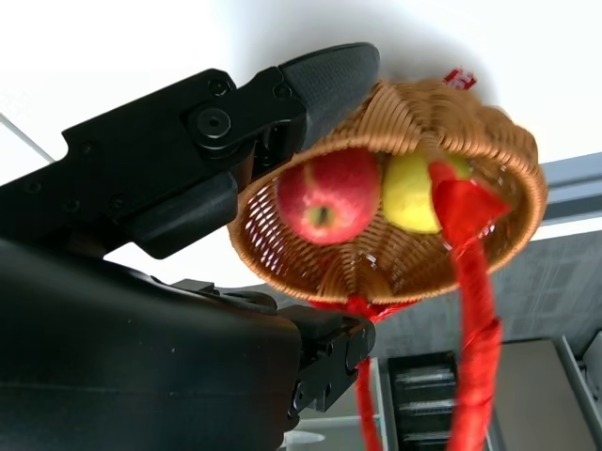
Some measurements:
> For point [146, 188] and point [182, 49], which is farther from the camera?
Point [182, 49] is deeper.
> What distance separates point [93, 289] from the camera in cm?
Depth: 5.7 centimeters.
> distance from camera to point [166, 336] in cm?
Roughly 6.1 centimeters from the viewpoint.
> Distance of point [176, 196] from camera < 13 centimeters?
Yes
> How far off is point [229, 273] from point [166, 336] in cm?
About 40.0 centimeters.
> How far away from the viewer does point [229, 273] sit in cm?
Approximately 45.4 centimeters.
